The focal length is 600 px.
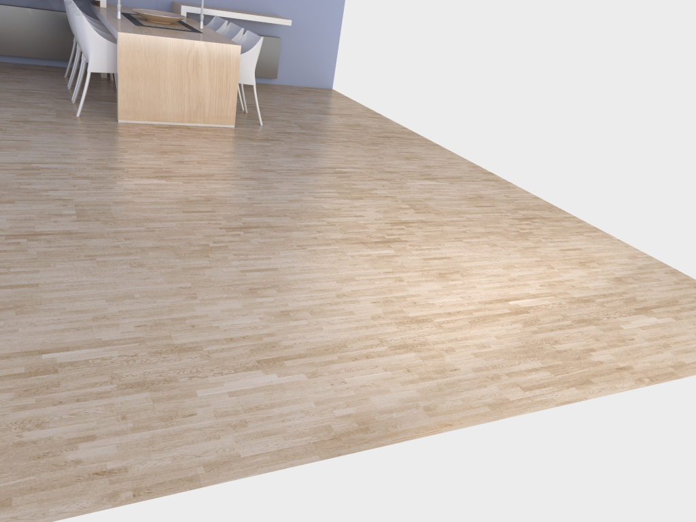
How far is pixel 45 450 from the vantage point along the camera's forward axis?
175cm

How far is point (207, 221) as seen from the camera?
3448mm

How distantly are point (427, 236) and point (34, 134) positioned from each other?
2949 millimetres

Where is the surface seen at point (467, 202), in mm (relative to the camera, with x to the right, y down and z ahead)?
(904, -446, 4570)

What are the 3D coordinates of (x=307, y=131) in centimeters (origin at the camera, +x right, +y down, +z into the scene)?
(-39, -125, 582)

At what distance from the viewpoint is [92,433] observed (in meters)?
1.84

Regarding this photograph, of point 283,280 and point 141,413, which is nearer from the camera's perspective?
point 141,413

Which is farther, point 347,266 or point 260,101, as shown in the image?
point 260,101

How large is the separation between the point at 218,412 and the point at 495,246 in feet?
7.69

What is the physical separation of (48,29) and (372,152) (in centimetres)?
388

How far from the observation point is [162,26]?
5516mm

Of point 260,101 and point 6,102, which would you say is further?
point 260,101

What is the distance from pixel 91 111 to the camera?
17.1 ft

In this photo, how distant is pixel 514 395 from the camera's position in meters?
2.37

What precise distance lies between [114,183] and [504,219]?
8.72ft

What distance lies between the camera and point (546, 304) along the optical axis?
3.16 metres

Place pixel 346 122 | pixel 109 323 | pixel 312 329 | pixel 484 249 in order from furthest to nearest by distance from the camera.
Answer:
pixel 346 122
pixel 484 249
pixel 312 329
pixel 109 323

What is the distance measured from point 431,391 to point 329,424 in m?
0.47

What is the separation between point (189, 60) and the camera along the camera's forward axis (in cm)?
508

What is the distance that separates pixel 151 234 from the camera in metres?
3.18

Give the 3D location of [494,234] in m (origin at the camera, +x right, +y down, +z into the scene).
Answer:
(0.98, -0.18, 4.02)

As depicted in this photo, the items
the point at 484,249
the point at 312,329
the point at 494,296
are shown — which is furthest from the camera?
the point at 484,249

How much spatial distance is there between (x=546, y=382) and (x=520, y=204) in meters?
2.48
